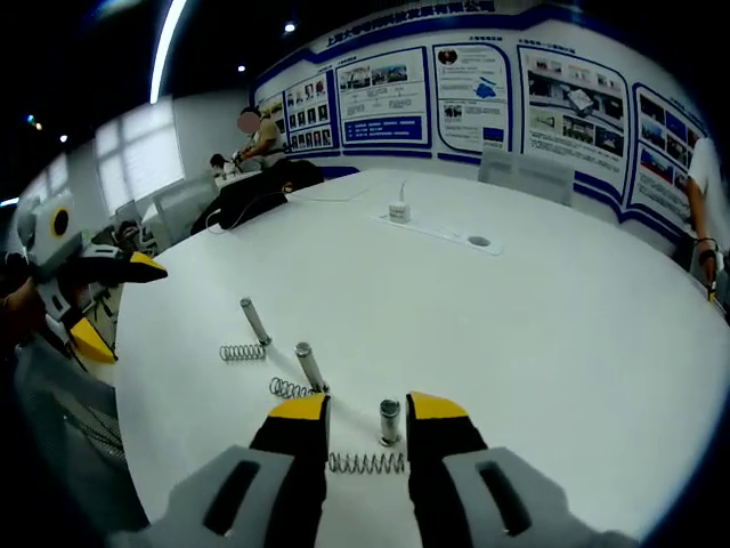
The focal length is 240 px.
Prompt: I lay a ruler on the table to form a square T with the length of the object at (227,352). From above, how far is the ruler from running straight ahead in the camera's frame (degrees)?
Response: 5°

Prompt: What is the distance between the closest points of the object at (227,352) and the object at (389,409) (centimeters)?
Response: 14.4 cm

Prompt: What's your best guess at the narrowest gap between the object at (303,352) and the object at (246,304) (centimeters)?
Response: 8.1 cm

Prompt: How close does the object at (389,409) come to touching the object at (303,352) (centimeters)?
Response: 6.2 cm

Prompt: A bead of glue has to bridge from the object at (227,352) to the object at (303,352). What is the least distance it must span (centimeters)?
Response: 7.4 cm

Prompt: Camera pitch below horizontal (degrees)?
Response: 33°

